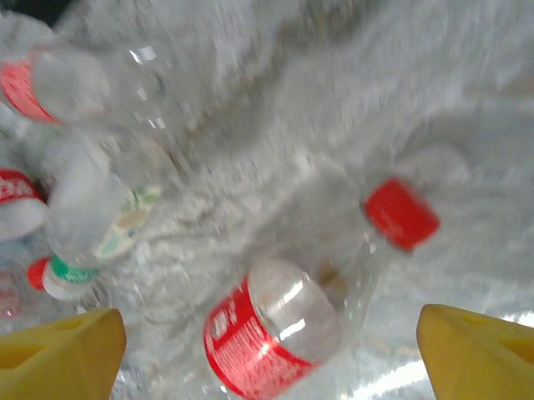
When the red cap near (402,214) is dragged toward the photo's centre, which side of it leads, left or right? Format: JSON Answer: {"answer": "left"}
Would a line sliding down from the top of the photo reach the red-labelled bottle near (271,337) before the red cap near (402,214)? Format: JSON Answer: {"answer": "no"}
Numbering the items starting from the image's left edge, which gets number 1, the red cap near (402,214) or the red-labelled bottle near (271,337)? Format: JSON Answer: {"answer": "the red-labelled bottle"}
